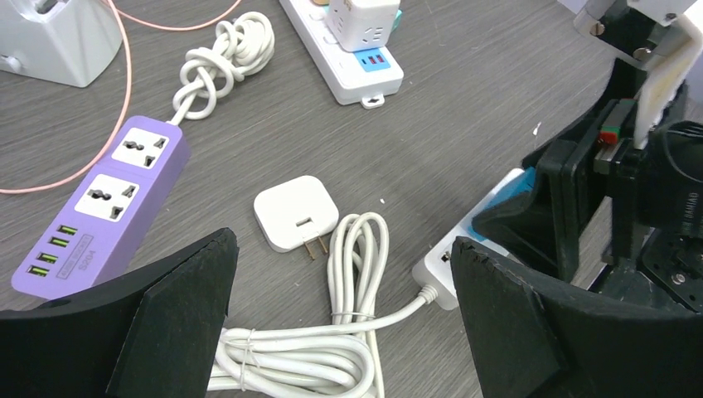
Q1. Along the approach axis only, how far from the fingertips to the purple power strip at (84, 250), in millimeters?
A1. 51

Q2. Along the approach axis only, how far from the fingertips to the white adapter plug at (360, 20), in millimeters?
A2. 289

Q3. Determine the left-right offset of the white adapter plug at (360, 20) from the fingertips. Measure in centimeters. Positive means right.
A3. +1.3

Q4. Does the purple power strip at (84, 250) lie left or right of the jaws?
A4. left

